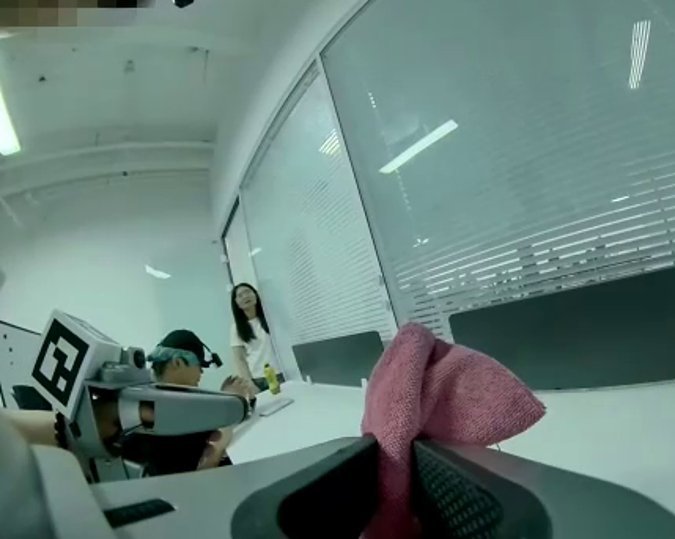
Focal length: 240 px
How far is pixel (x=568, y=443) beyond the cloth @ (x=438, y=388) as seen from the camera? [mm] 114 millimeters
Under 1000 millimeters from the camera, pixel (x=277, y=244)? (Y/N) N
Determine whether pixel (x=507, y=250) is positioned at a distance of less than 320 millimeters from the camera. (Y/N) N
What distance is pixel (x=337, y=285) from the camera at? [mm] 1076 millimeters
